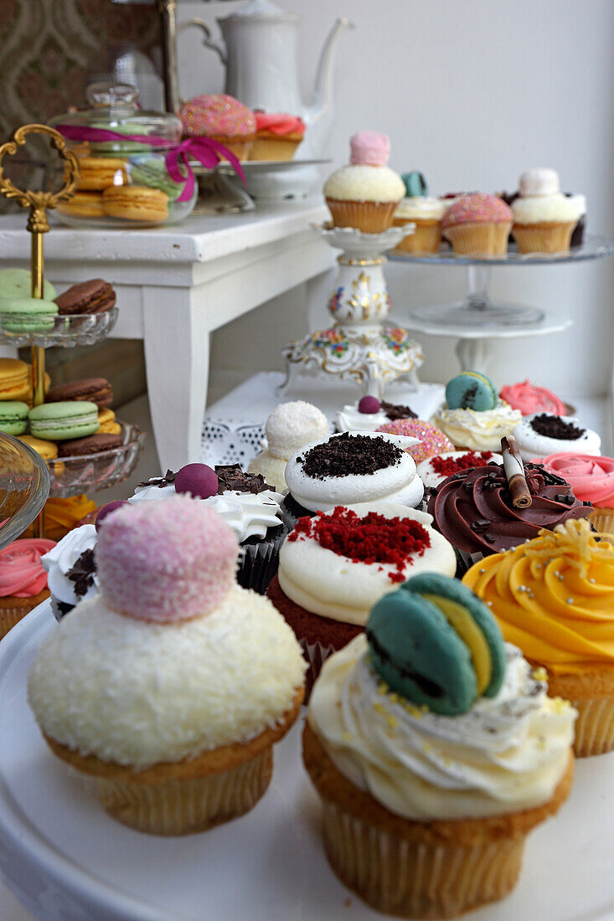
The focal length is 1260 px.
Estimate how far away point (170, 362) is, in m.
0.752
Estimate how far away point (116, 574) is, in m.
0.373
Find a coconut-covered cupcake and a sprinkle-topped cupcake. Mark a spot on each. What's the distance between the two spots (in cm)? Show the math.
Coconut-covered cupcake: at (168, 675), depth ~ 37.3 cm
Sprinkle-topped cupcake: at (433, 753), depth ~ 35.9 cm
Offset in the image plane ~ 7.9 cm
Depth offset = 37.3 - 35.9 = 1.4 cm
Straight-line distance = sqrt(offset in the image plane**2 + depth offset**2) = sqrt(7.9**2 + 1.4**2) = 8.0 cm
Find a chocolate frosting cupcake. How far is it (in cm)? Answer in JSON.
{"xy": [493, 509], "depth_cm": 51.5}
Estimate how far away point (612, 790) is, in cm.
41.3
